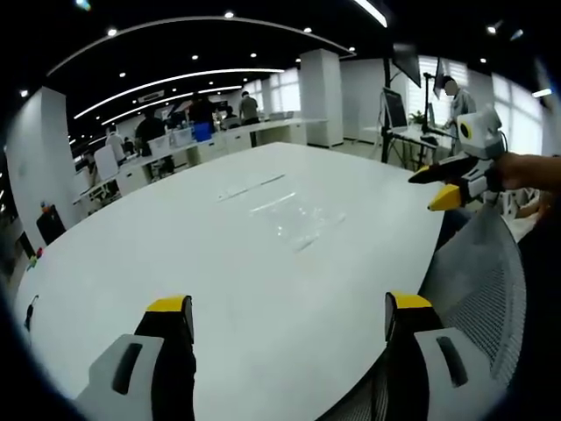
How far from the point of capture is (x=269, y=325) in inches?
9.33

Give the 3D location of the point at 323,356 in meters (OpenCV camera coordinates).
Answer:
(0.050, 0.191, 0.187)

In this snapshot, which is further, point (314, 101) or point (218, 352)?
point (314, 101)

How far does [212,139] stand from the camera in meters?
2.27

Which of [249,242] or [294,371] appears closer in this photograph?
[294,371]

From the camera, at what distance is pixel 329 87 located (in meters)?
3.85

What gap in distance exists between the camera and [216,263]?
355mm

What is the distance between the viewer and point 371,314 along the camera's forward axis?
0.756 feet

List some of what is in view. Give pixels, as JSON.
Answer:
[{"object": "clear resealable bag", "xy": [294, 219]}]

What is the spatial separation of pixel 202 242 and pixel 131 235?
315 millimetres

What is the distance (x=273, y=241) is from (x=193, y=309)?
219 millimetres

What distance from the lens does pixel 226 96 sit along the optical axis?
18.889 ft

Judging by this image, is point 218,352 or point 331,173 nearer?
point 218,352

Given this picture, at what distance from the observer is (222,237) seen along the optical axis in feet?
1.41

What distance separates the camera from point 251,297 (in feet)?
0.93

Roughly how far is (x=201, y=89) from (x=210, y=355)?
23.815 ft

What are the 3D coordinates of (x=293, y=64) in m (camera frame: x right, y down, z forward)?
(0.238, -4.748, 4.638)

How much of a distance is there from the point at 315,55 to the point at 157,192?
494.7 centimetres
